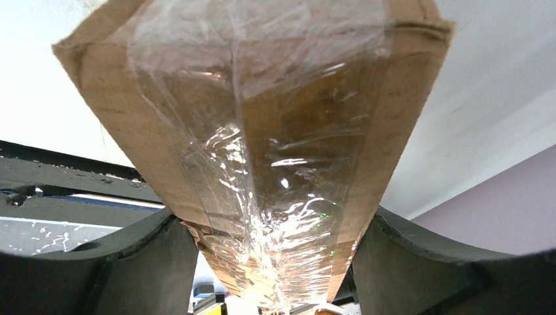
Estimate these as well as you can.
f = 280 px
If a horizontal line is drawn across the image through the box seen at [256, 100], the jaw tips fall below it.
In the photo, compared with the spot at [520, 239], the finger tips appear higher.
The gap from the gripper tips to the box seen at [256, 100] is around 9.1 centimetres.
